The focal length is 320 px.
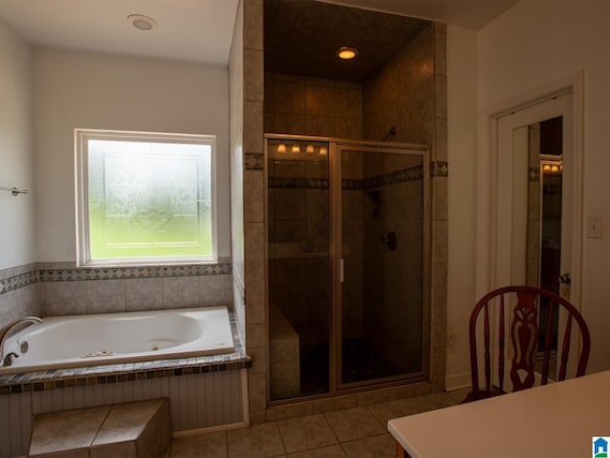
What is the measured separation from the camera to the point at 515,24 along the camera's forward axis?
2029 mm

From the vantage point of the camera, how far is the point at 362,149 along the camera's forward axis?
85.5 inches

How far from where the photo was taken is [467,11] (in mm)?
2091

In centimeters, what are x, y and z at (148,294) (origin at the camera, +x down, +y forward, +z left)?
(55, 267, 131)

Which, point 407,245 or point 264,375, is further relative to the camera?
point 407,245

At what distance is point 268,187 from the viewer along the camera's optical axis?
6.62 feet

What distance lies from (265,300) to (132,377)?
0.83m

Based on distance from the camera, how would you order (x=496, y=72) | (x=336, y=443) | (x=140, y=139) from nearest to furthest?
(x=336, y=443) → (x=496, y=72) → (x=140, y=139)

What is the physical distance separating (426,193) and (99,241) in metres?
2.64

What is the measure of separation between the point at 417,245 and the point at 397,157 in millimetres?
668

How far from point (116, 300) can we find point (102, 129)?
1389 millimetres

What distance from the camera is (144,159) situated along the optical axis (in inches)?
107

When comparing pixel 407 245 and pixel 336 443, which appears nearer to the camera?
pixel 336 443

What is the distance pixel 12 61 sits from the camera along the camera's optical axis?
220 centimetres

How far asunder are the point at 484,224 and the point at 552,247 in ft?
1.48

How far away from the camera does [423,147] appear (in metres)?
2.27

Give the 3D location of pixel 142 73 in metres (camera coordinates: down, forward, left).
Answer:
(-1.28, 2.62, 1.34)

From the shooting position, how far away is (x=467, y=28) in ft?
7.48

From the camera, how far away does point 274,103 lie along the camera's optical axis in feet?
9.94

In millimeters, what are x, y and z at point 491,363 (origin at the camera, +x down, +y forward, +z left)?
(965, 2299, -1344)

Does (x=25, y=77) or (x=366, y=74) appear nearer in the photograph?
(x=25, y=77)

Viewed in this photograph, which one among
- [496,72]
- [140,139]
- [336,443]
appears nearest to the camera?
[336,443]

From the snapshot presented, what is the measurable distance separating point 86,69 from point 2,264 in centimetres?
157
